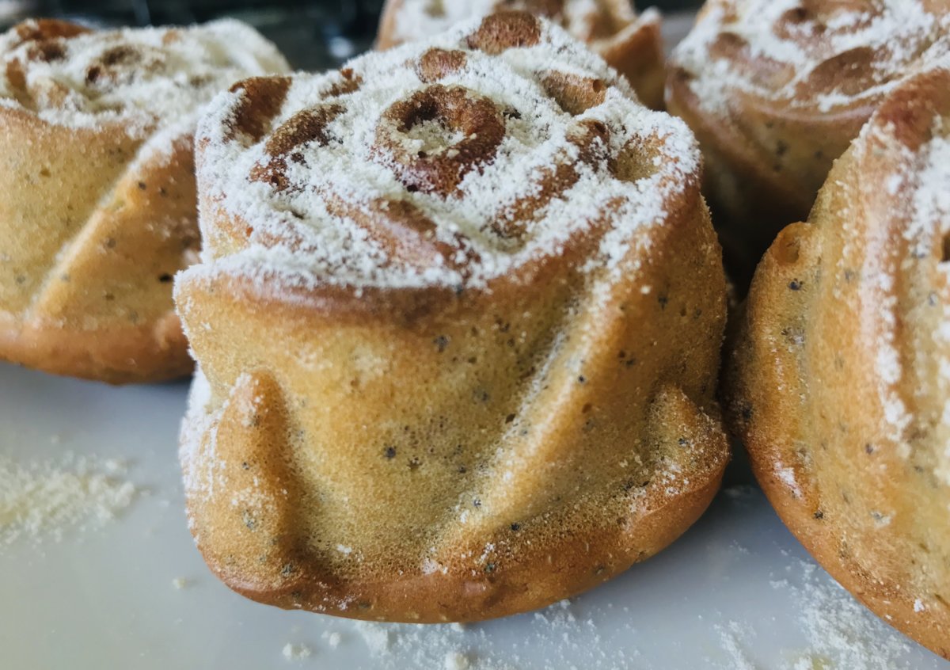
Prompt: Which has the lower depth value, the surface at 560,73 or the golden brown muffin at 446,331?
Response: golden brown muffin at 446,331

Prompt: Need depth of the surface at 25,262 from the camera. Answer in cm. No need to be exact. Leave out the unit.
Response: 18

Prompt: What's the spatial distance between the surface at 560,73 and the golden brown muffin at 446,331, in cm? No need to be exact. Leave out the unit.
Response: 5

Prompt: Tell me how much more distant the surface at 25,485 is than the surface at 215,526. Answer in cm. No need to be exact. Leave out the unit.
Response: 3

